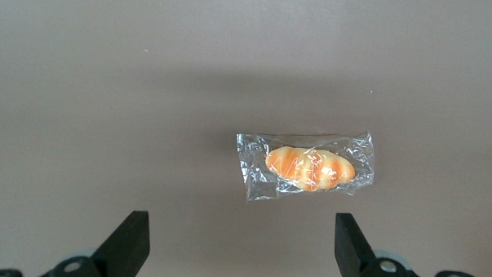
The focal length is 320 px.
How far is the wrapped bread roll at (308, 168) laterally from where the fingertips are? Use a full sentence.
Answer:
Lining my fingers up with the wrapped bread roll at (308, 168) takes a sideways move of 7.8 cm to the right.
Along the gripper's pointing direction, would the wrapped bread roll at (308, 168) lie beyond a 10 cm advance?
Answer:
yes
